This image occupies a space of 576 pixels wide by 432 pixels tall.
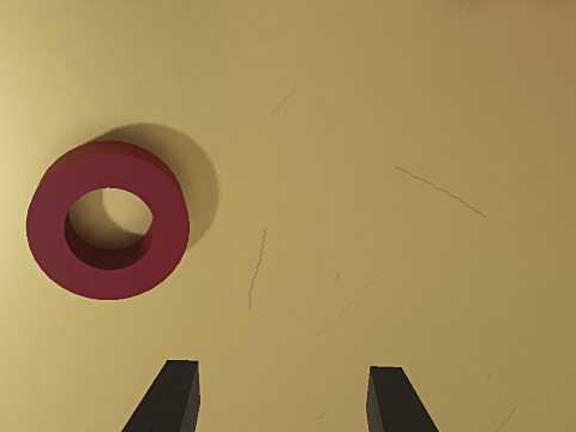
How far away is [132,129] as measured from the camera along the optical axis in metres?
0.217

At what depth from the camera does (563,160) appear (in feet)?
0.890

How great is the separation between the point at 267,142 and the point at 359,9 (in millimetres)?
62

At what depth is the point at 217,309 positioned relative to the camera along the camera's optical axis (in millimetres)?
253

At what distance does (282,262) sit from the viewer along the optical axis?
0.253 metres

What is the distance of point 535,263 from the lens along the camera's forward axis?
28.8 centimetres

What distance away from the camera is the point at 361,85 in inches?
9.23

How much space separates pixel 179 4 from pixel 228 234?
0.092 meters

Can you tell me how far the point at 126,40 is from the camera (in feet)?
0.676

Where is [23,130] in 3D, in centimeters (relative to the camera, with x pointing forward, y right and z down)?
(20.8, -9.6, -3.1)

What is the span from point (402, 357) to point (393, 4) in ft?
0.537

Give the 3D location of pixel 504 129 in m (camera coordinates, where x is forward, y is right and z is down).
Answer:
(0.258, 0.094, -0.038)

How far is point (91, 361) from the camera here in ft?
0.810

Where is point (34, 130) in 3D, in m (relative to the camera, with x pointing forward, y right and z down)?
(0.209, -0.092, -0.031)

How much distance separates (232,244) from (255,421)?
0.309ft

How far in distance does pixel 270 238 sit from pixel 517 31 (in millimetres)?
133

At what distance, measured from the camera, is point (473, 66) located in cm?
24.4
